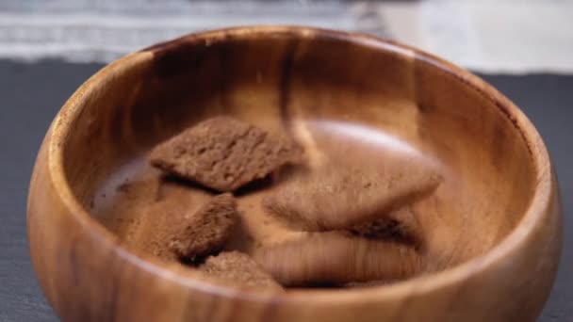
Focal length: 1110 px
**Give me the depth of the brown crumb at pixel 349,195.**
The camera is 316 millimetres from the brown crumb at pixel 349,195.

